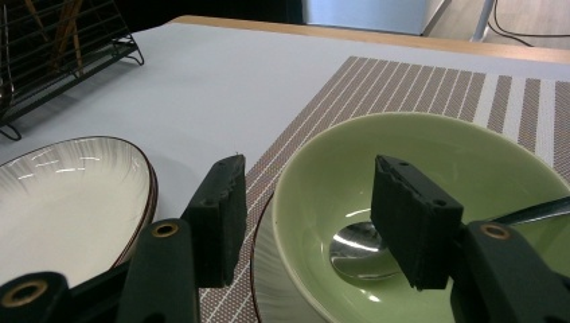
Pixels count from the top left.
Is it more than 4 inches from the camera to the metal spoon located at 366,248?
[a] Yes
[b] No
a
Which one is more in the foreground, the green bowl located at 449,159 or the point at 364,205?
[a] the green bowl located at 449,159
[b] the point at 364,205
a
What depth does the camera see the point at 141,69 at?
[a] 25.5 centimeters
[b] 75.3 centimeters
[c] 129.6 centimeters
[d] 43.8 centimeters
d
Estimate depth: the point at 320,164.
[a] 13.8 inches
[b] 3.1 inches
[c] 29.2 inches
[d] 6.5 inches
d
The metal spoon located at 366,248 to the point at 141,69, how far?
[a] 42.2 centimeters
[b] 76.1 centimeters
a
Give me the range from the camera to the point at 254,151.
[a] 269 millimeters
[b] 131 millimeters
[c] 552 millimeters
a
